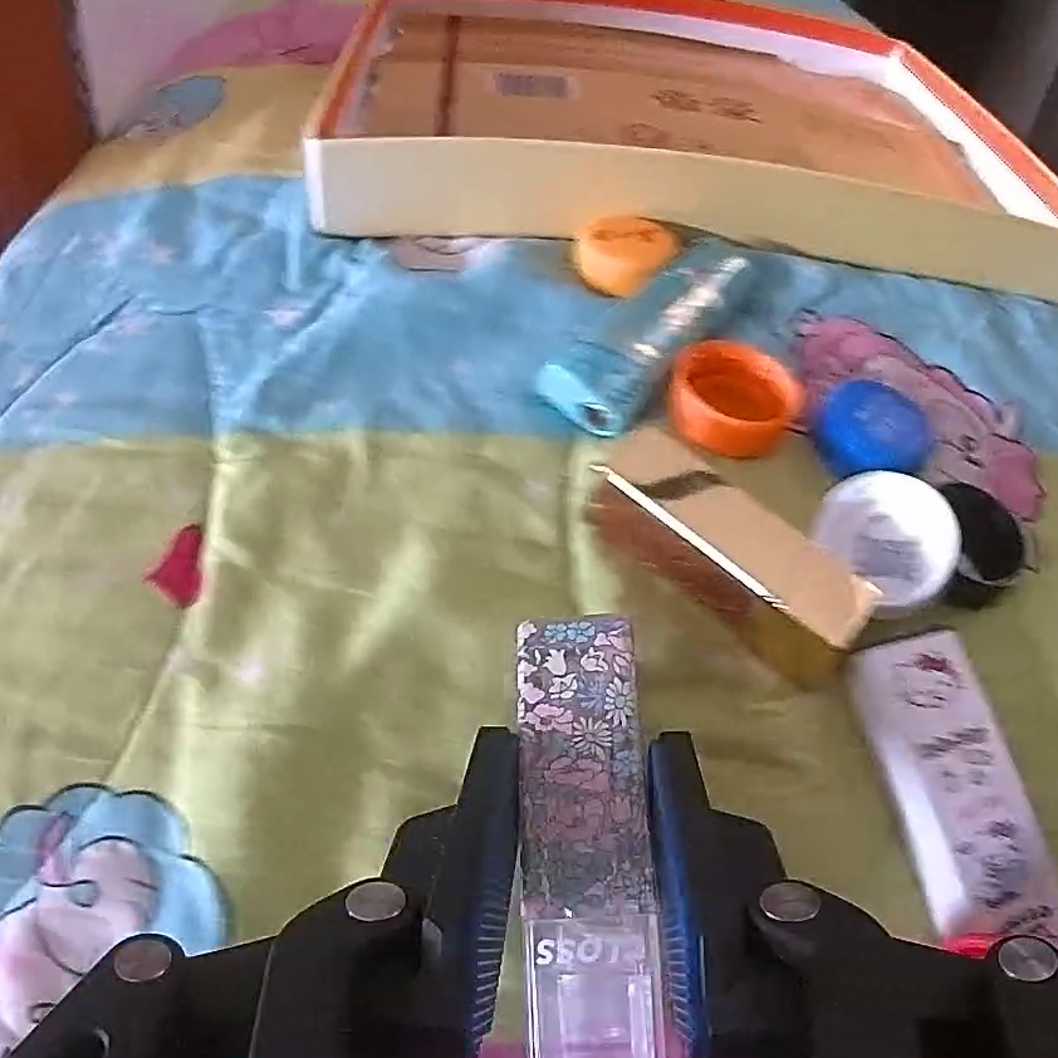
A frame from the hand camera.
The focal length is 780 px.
Rotate the picture 90 degrees anticlockwise: which edge, bottom or top, is the gold box @ (796, 605) now closer to?

Top

To bring the orange lid @ (621, 254) into the middle of the view after focusing on the blue lid @ (866, 424), should I tell the operator to pan right or left?

Left

If the aim is to nudge the orange lid @ (621, 254) so it ends up nearer the white lid @ (887, 525), should the gripper contact the orange lid @ (621, 254) on its right or left side from the camera's perspective?

Left

If you stood behind the camera looking the way it points, which hand would be on the side of the white lid @ (887, 525): right or left?

Right

Moving the gold box @ (796, 605) the least distance sideways to touch a side border, which border, left or right, would it touch?

Right

